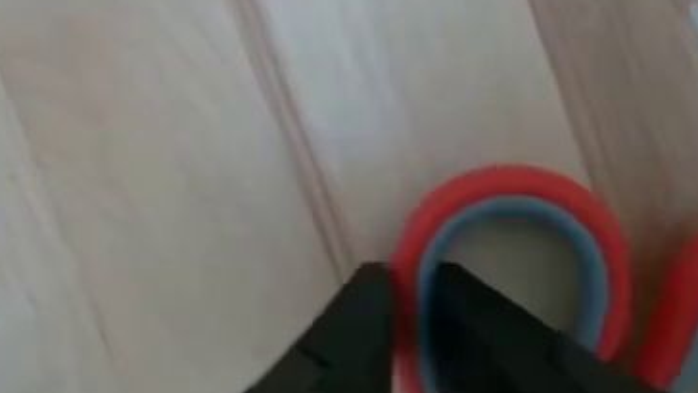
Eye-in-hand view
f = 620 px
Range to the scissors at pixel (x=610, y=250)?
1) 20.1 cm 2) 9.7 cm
2
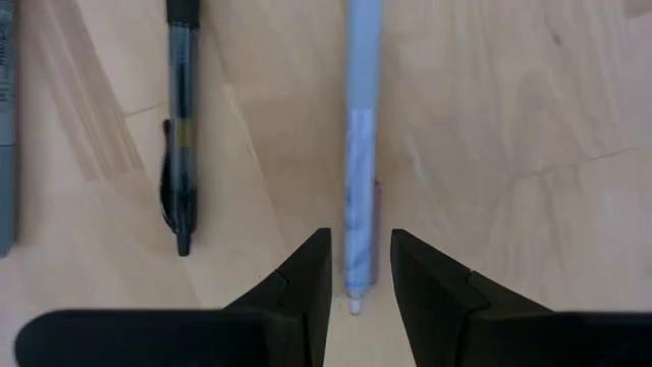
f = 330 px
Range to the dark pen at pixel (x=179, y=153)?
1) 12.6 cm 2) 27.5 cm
1
